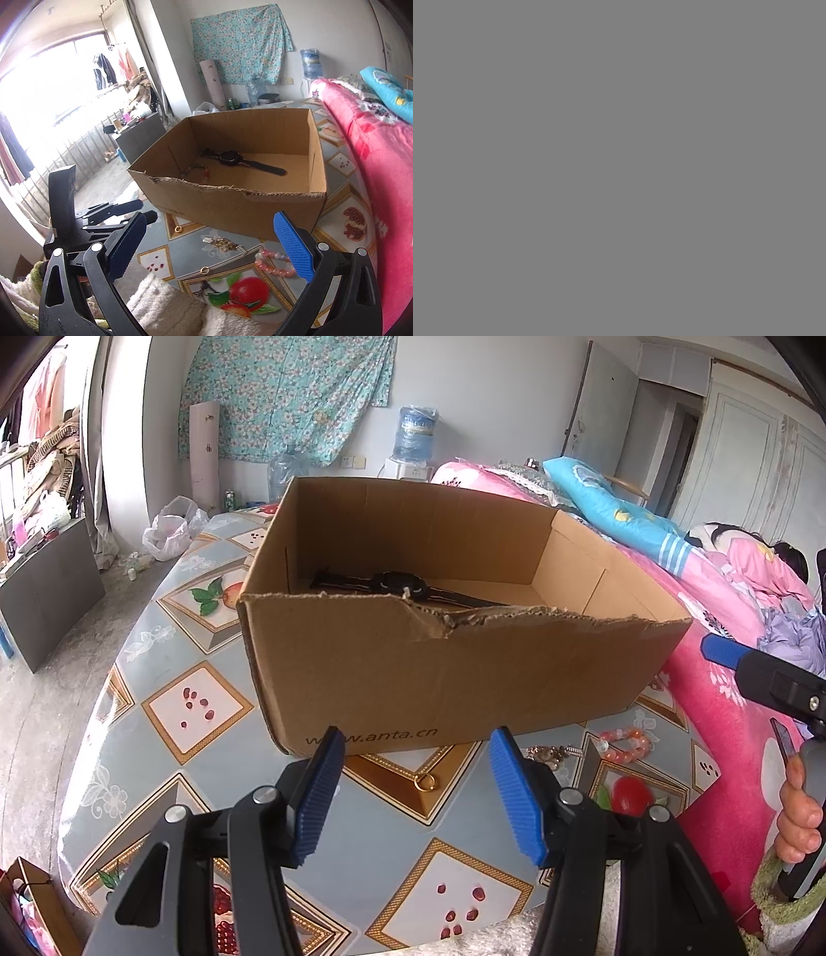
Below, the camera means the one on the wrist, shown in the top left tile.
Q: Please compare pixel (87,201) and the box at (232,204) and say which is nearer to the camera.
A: the box at (232,204)
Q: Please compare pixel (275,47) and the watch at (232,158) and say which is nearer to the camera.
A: the watch at (232,158)
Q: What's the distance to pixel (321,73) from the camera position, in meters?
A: about 1.294 meters
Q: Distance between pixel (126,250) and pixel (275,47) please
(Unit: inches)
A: about 89.3 inches
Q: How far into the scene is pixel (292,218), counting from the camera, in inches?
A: about 5.8 inches
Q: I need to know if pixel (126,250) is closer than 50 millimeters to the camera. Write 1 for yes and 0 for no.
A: 0
